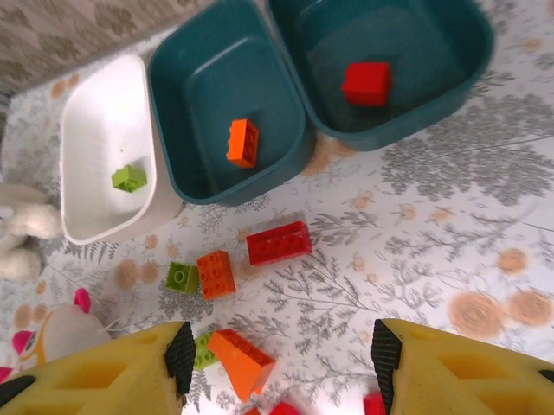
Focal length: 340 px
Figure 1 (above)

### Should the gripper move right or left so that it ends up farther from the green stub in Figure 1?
right

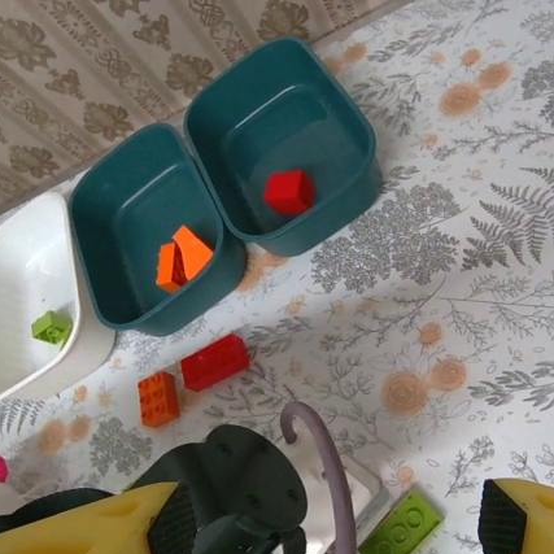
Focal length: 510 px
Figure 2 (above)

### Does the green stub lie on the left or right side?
right

